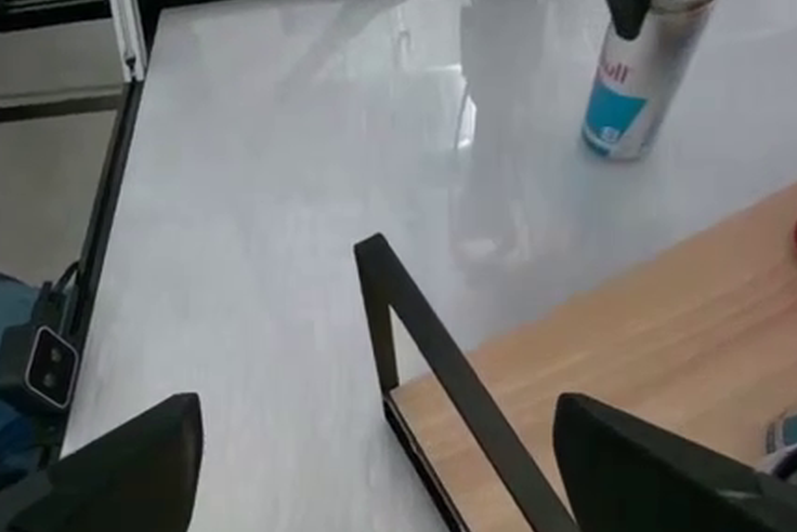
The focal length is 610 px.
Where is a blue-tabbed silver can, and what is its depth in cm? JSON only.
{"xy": [645, 60], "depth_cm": 36.5}
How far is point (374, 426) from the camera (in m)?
0.368
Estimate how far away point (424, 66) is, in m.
0.523
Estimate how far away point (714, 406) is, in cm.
29.7
